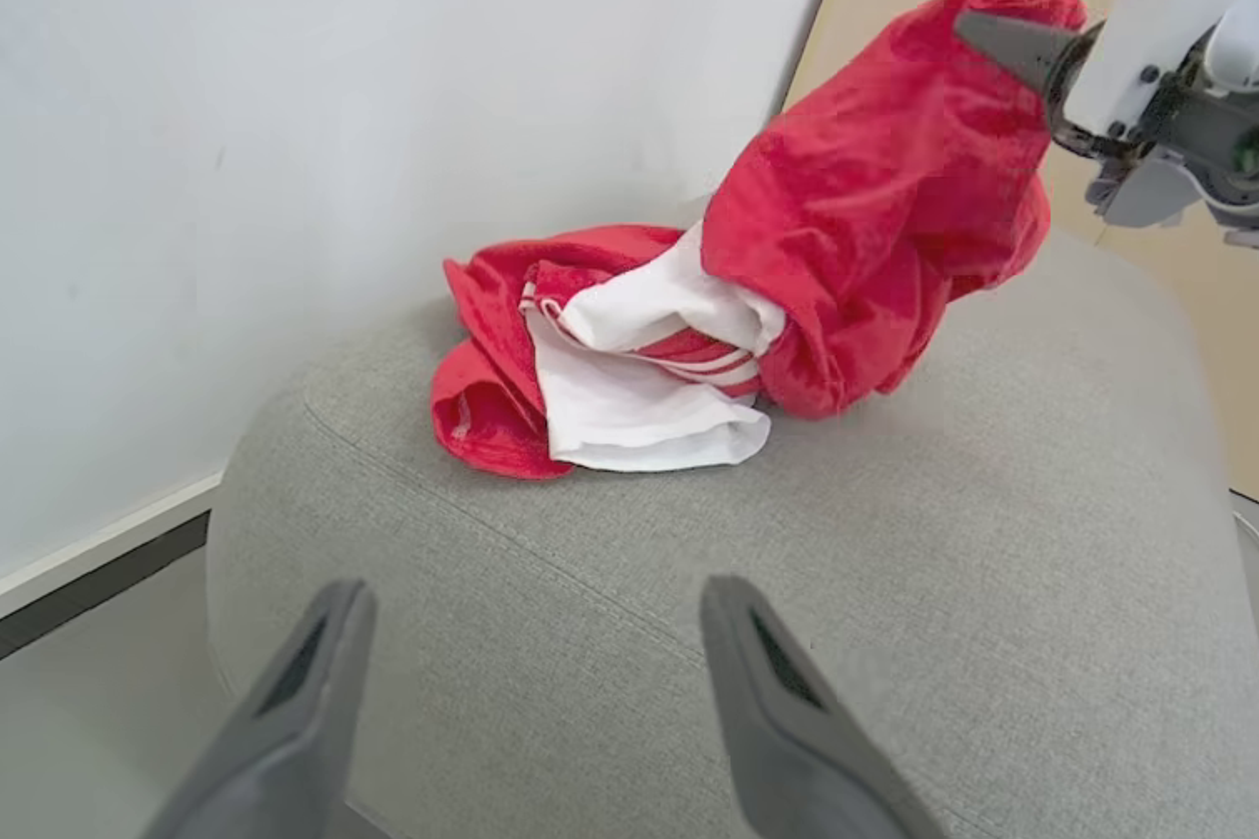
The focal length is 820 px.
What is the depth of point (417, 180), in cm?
79.4
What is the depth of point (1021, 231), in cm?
37.2
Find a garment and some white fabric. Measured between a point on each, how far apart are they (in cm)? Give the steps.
Garment: pixel (876, 216), depth ~ 37.3 cm
White fabric: pixel (646, 416), depth ~ 40.7 cm
Gap across the image ~ 13.4 cm
Depth gap = 40.7 - 37.3 = 3.4 cm
Total distance = sqrt(gap across the image**2 + depth gap**2) = sqrt(13.4**2 + 3.4**2) = 13.8 cm
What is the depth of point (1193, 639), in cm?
38.4
